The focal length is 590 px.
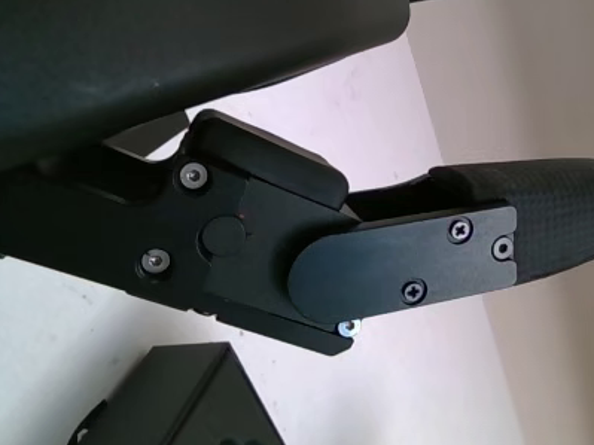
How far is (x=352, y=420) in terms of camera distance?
0.374 m

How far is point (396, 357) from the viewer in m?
0.442

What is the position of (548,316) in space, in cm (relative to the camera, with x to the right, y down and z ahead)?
(28.1, 10.5, 63.6)

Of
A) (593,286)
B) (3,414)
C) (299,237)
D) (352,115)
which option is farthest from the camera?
(593,286)

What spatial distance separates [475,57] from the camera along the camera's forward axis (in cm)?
48.2

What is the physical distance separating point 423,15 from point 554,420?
1.825 feet

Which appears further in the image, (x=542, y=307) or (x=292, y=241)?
(x=542, y=307)

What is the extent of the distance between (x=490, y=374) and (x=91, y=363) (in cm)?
54.8

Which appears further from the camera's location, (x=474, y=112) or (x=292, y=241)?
(x=474, y=112)

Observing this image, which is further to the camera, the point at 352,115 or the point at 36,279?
the point at 352,115

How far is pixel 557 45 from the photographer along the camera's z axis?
44.6 cm

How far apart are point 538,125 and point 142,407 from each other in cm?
42.0

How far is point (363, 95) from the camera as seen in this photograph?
412 millimetres

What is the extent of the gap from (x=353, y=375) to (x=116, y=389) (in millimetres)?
189

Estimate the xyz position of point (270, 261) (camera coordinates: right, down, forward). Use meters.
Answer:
(-0.004, 0.005, 0.083)

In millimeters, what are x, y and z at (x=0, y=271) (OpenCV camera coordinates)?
(-89, 14, 189)

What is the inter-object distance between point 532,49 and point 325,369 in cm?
30.9

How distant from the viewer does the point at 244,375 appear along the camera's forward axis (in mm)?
225

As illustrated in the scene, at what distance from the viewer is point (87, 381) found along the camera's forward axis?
0.697ft

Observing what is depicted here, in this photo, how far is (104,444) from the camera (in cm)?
19.9

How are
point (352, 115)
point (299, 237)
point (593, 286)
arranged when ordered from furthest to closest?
1. point (593, 286)
2. point (352, 115)
3. point (299, 237)

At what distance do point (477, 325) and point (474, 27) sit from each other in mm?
326

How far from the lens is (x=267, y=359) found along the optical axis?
0.992 ft
